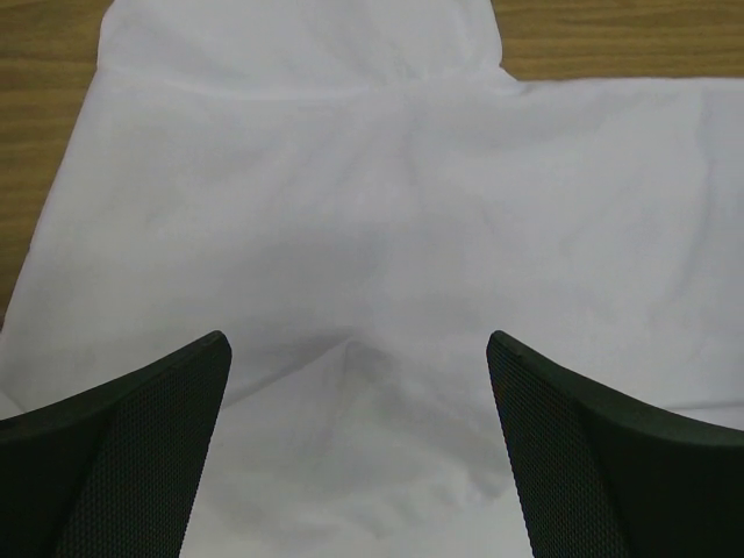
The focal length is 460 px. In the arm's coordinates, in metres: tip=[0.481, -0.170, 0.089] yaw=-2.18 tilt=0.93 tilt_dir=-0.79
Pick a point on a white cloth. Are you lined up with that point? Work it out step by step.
White cloth: pixel (321, 180)
Spot straight below the gripper: (328, 328)
Error right in the picture ≈ -0.004 m
Error up in the picture ≈ 0.069 m
Picture right, in the arm's axes = (cos(yaw), sin(yaw)) = (cos(-2.18), sin(-2.18)) = (-0.572, -0.820)
Picture up, in the arm's axes = (-sin(yaw), cos(yaw)) = (0.820, -0.572)
Move = error right * picture right + error up * picture up = -0.004 * (-0.572, -0.820) + 0.069 * (0.820, -0.572) = (0.059, -0.036) m
New position = tip + move = (0.481, -0.170) + (0.059, -0.036) = (0.540, -0.206) m
Distance to move = sqrt(0.059^2 + (-0.036)^2) = 0.069 m
Lined up (within 0.02 m)? 0.069 >= 0.02, so no
